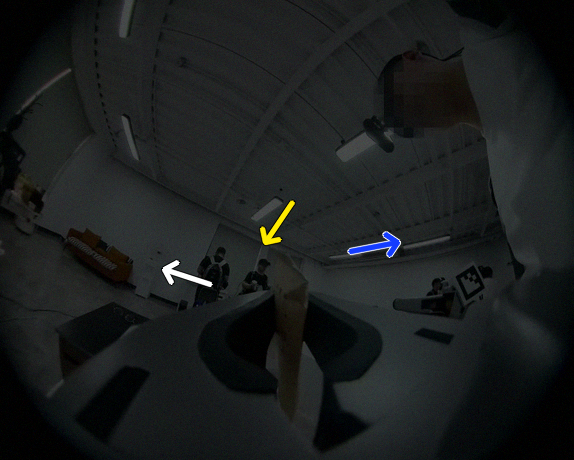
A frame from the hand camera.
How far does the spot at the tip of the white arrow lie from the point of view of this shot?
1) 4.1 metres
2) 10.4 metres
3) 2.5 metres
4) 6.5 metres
3) 2.5 metres
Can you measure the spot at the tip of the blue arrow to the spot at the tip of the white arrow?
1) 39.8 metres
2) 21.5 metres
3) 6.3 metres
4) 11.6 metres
3) 6.3 metres
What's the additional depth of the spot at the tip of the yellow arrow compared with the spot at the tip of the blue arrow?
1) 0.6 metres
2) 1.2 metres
2) 1.2 metres
